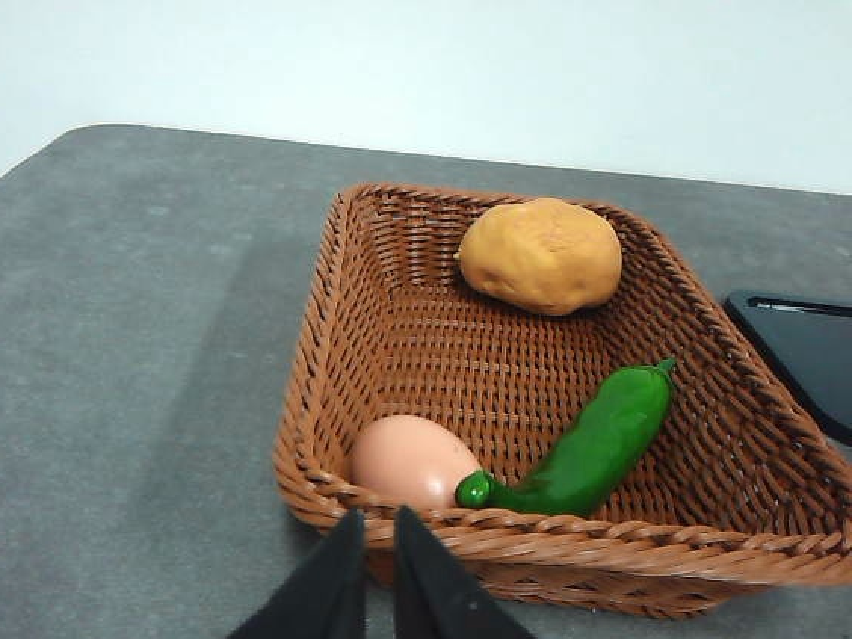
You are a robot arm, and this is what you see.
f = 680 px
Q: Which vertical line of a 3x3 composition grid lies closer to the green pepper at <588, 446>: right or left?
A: right
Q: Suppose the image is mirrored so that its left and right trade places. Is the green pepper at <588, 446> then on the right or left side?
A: left
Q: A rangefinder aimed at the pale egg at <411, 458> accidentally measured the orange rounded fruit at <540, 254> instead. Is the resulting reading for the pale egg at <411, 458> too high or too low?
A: too high
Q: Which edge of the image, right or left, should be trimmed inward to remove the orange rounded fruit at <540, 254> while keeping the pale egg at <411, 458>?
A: right
